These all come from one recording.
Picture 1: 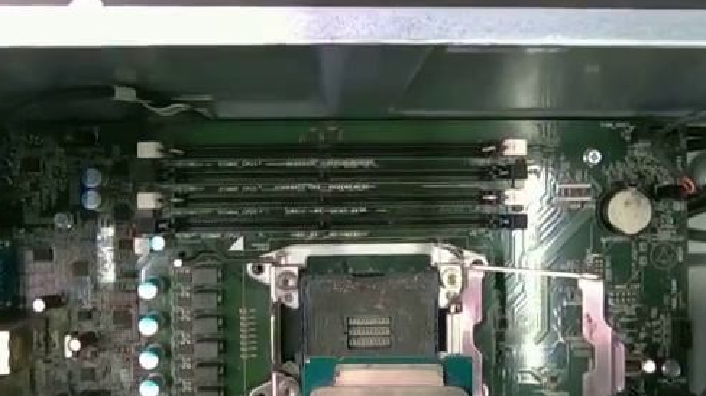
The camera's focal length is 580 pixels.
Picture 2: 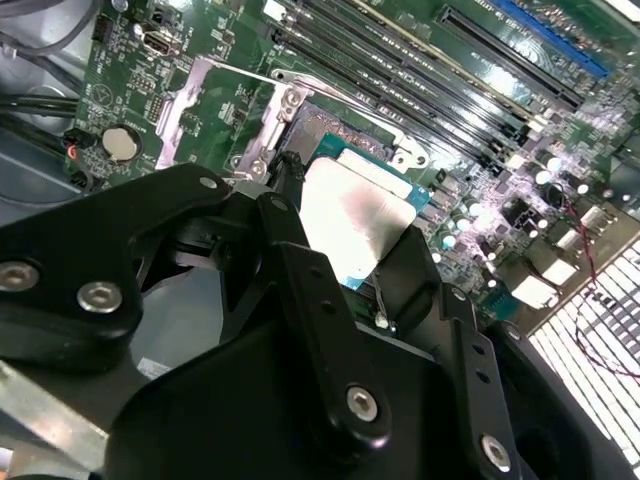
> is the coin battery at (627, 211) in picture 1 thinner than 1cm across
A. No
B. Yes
A.
